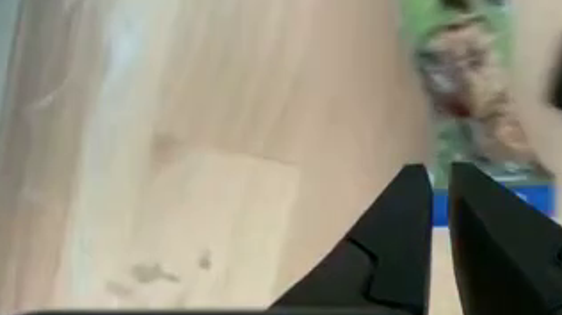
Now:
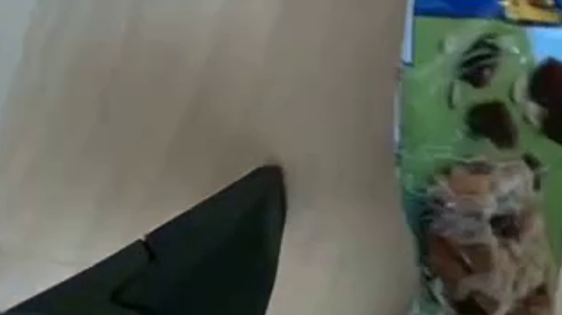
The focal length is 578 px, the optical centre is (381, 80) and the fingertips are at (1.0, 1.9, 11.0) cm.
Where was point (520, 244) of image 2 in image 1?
[484, 69]
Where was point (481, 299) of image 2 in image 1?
[467, 105]
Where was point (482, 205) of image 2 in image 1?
[458, 50]
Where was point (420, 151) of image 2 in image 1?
[416, 25]
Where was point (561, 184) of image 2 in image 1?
[502, 29]
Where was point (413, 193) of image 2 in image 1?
[414, 45]
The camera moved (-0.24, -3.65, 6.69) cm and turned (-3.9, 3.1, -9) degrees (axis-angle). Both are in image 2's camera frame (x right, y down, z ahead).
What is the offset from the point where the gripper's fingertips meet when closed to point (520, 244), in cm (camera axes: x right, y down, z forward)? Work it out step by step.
In image 1: (484, 69)
Lens distortion: small
Corrected for the turn = (484, 69) rotated by (3.9, -3.1, 9) degrees = (456, 44)
Disparity in y = 44 − 244 = -200 px
Pixels from centre = 44 − 80 = -36 px
Depth = (focal length × move down − pixels from centre × move ahead) ÷ disparity = (578 × (-3.65) − (-36) × 6.69) ÷ (-200) = (-2109.7 − (-240.84)) ÷ (-200) = -1868.86 ÷ (-200) = 9.3 cm
Right of the camera = (x − centre x) × depth ÷ focal length = (520 − 381) × 9.3 ÷ 578 = 2.2 cm
Down from the camera = (y − centre y) × depth ÷ focal length = (244 − 80) × 9.3 ÷ 578 = 2.6 cm
From the fingertips = (right, down, depth) − fingertips = (2.2, 2.6, 9.3) − (1.0, 1.9, 11.0) = (1.2, 0.7, -1.7) cm
Between the fingers? yes
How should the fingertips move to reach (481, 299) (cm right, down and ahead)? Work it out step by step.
In image 1: (467, 105)
Lens distortion: small
Corrected for the turn = (467, 105) rotated by (3.9, -3.1, 9) degrees = (433, 76)
Disparity in y = 76 − 299 = -223 px
Pixels from centre = 76 − 80 = -4 px
Depth = (focal length × move down − pixels from centre × move ahead) ÷ disparity = (578 × (-3.65) − (-4) × 6.69) ÷ (-223) = (-2109.7 − (-26.76)) ÷ (-223) = -2082.94 ÷ (-223) = 9.3 cm
Right of the camera = (x − centre x) × depth ÷ focal length = (481 − 381) × 9.3 ÷ 578 = 1.6 cm
Down from the camera = (y − centre y) × depth ÷ focal length = (299 − 80) × 9.3 ÷ 578 = 3.5 cm
From the fingertips = (right, down, depth) − fingertips = (1.6, 3.5, 9.3) − (1.0, 1.9, 11.0) = (0.6, 1.6, -1.7) cm
Between the fingers? yes
